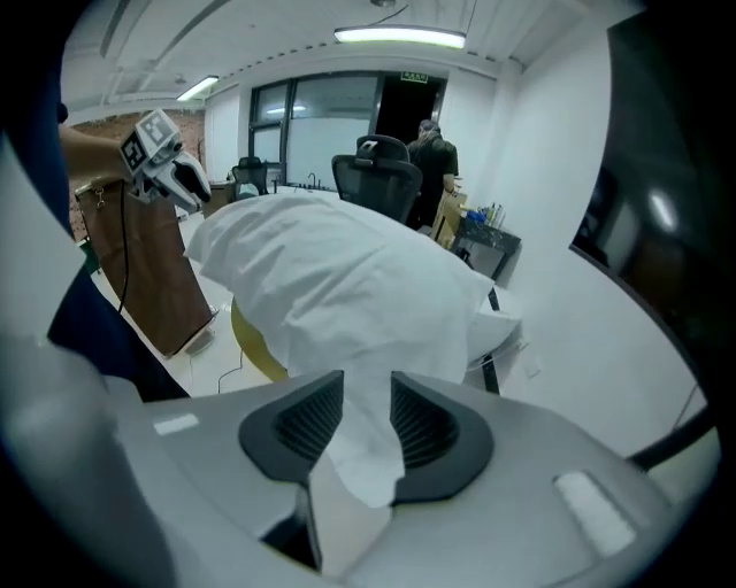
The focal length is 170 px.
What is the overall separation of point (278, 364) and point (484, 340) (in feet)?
3.61

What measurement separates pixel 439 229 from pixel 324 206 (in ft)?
6.99

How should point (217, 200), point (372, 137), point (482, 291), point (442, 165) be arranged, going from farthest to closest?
point (217, 200), point (442, 165), point (372, 137), point (482, 291)

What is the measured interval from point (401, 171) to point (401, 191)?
9.3cm

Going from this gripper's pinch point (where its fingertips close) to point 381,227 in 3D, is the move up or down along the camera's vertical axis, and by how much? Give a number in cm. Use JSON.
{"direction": "up", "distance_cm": 14.6}

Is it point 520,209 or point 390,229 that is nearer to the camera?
point 390,229

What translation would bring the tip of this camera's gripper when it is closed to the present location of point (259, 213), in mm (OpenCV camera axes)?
(-187, -186, 157)

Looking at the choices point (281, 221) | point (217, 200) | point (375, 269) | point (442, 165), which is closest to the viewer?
point (375, 269)

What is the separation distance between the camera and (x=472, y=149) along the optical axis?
5.436 ft

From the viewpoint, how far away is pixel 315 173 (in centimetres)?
267.3

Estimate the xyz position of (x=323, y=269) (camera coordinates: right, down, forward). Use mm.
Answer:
(-53, -22, 199)

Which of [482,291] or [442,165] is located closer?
[482,291]

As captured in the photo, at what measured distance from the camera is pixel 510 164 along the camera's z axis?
4.084 feet

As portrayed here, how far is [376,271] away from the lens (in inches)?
7.86

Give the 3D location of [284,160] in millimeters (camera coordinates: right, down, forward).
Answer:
(-1581, -2396, 2626)

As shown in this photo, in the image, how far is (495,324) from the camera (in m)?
0.84

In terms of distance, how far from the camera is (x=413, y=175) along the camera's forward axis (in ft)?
2.18

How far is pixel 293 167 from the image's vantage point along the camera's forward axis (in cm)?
268.9

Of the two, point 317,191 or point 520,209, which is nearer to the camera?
point 520,209

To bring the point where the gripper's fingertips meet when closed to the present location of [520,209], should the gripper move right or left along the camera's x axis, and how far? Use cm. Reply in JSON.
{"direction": "right", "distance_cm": 123.3}

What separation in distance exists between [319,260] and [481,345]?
1134 millimetres

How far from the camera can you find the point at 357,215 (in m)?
0.27

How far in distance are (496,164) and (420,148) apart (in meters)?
1.24

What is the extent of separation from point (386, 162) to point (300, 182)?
2905mm

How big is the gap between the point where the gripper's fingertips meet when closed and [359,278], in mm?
108

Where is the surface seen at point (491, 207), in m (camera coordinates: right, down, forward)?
(1.254, -0.829, 1.470)

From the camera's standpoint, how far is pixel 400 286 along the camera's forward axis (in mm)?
197
